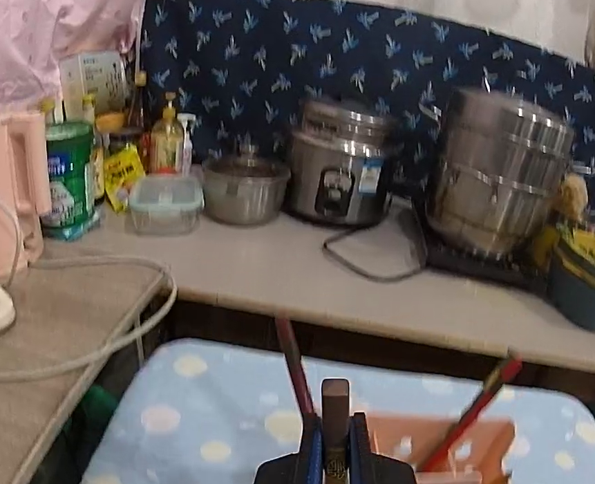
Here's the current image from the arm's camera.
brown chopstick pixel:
334,412
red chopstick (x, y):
479,408
